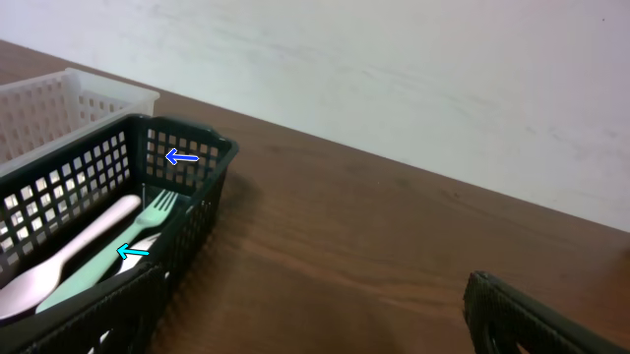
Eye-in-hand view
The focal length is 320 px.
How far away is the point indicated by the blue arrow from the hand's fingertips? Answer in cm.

around 31.0 cm

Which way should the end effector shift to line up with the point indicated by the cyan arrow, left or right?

left

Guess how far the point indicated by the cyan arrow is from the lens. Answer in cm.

around 28.0 cm

